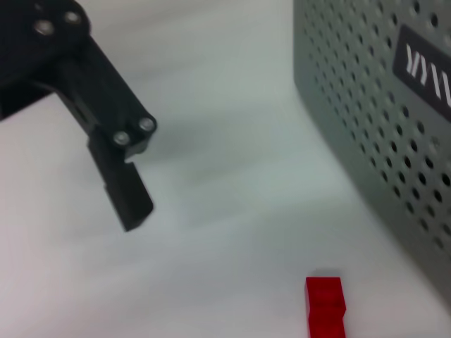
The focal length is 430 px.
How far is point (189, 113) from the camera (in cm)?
31.2
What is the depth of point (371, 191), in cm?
23.4
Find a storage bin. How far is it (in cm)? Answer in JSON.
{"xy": [380, 113], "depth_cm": 19.9}
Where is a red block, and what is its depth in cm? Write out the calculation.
Pixel: (324, 306)
Edge pixels: (306, 307), (345, 307)
Size in the image = 345 - 306 = 39 px
Real size ≈ 1.8 cm
Distance from the camera = focal length * real size / size in the image = 430 * 1.8 / 39 = 19.8 cm
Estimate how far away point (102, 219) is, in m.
0.258
